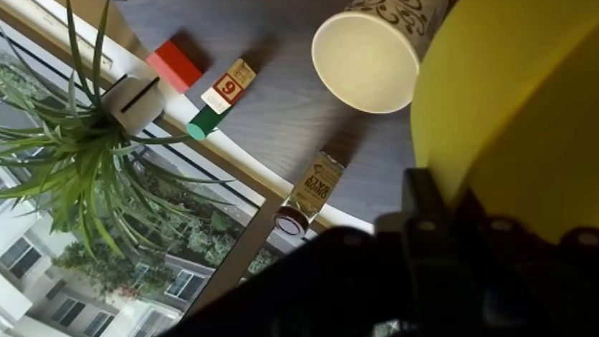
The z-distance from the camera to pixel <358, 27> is thirty-seven centimetres.
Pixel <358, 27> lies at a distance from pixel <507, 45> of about twenty-five centimetres.
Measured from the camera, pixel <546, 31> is twelve centimetres away.
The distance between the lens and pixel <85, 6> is one hundred seven centimetres.
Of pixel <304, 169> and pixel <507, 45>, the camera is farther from pixel <304, 169>.
